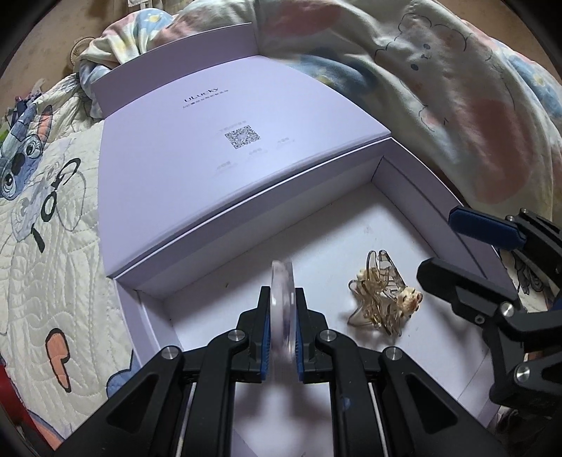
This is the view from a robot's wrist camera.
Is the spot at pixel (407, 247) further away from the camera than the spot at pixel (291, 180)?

yes

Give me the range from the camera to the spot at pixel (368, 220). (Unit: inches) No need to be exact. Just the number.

7

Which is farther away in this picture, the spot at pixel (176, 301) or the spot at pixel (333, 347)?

spot at pixel (176, 301)

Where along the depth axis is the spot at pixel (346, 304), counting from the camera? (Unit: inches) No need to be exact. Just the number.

6

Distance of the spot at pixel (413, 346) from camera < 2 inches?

no

